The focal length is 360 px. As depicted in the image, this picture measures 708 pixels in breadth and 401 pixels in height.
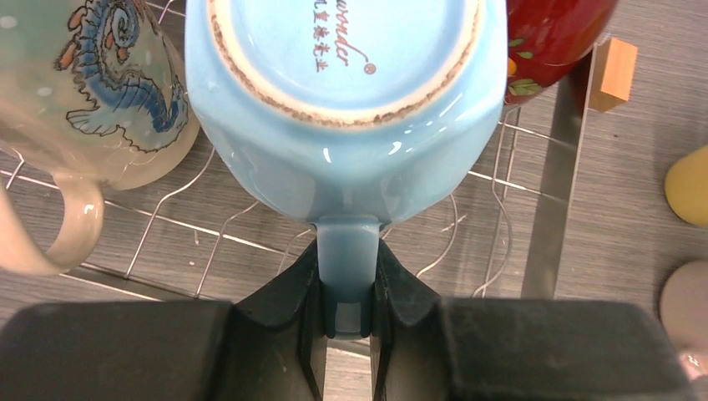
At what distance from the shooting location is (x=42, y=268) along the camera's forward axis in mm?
139

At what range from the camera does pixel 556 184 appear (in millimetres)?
221

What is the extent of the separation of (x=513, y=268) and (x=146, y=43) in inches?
10.58

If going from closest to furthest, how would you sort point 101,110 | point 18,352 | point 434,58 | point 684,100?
1. point 18,352
2. point 434,58
3. point 101,110
4. point 684,100

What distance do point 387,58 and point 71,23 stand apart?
0.100 metres

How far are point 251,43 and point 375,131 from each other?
0.026m

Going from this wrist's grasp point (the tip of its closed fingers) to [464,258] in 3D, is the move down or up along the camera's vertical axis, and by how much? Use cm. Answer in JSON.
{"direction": "down", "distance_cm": 2.4}

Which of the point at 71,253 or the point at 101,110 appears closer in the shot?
the point at 101,110

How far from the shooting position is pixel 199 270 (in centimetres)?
24.6

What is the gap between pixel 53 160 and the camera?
0.488 ft

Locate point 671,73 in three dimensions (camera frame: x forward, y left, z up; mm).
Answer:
(323, -287, 117)

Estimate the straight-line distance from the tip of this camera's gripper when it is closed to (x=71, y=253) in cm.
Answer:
12.8

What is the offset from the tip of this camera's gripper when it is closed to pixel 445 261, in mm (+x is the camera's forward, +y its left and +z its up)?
(120, -71, -26)

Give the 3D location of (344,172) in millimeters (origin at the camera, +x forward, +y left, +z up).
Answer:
(66, 2, 6)

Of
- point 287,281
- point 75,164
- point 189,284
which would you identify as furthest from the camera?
point 189,284

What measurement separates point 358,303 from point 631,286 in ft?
0.957

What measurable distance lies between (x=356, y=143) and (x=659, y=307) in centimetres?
34.5

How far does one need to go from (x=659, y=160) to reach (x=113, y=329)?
399mm

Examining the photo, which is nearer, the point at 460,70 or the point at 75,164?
the point at 460,70

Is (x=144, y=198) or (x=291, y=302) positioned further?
(x=144, y=198)

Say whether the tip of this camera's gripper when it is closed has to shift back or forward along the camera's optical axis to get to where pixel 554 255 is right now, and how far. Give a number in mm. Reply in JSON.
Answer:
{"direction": "forward", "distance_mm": 57}

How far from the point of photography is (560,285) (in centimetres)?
27.8

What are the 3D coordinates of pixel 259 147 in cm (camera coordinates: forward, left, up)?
(6.5, 1.7, 1.0)

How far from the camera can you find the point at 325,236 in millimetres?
87

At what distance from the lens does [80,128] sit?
0.132 meters

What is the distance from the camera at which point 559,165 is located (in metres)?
0.223

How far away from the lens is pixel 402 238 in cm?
26.8
